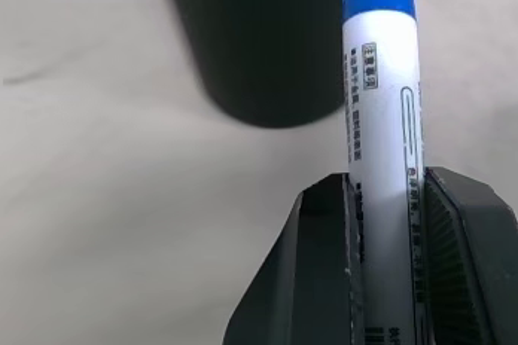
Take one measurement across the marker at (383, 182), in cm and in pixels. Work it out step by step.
Actual span ≈ 1.2 cm
Edge pixels: (346, 185), (422, 180)
Span in pixels = sqrt((422 - 346)^2 + (185 - 180)^2) = 76 px
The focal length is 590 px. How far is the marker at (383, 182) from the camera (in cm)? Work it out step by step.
Depth = focal length * actual span / span in pixels = 590 * 1.2 / 76 = 9.3 cm
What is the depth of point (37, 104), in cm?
19.1
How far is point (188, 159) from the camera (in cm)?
17.8
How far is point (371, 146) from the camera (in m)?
0.094
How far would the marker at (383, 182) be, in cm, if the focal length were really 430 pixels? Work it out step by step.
Depth = focal length * actual span / span in pixels = 430 * 1.2 / 76 = 6.8 cm
